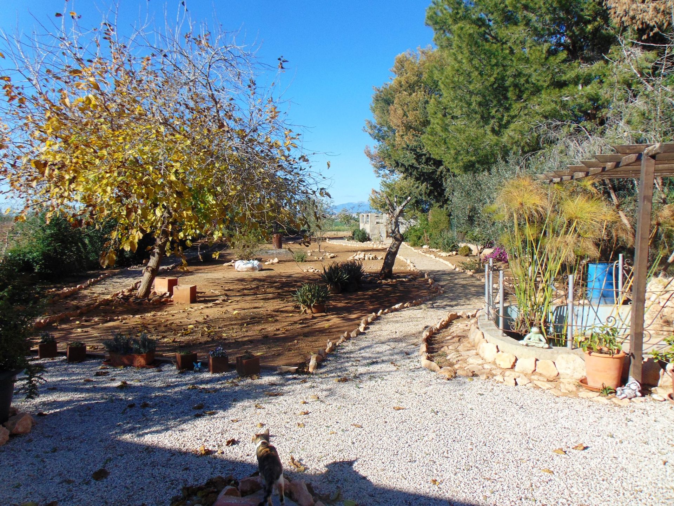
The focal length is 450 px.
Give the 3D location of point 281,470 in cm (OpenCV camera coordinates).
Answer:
(-27, 107, 221)

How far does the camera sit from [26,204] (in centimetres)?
720

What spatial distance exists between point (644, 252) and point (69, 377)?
5442mm

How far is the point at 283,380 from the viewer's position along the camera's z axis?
4.40 metres

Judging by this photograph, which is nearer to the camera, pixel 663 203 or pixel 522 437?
pixel 522 437

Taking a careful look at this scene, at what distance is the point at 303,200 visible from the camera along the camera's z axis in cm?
689

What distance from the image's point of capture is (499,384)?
421 centimetres

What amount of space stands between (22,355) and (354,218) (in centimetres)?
3073

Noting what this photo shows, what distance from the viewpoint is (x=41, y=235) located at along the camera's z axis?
11211 millimetres

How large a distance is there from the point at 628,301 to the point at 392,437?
5.24 meters

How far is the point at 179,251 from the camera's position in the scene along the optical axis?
7.17 m

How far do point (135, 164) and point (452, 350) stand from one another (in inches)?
177

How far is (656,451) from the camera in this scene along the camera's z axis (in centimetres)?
290

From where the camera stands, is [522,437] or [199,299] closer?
[522,437]

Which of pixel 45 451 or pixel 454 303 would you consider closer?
pixel 45 451

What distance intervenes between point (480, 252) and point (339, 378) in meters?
10.3

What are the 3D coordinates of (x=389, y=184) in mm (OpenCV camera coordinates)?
(2745, -3599, 23547)

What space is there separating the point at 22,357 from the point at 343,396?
2.52m

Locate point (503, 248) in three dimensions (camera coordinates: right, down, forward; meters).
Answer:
(4.49, -0.12, 12.13)

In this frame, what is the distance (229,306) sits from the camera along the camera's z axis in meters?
8.27

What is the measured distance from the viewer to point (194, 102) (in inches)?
256

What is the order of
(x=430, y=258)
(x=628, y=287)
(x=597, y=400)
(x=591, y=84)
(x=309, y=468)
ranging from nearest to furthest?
(x=309, y=468) < (x=597, y=400) < (x=628, y=287) < (x=591, y=84) < (x=430, y=258)

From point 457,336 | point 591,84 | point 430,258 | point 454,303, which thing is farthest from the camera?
point 430,258
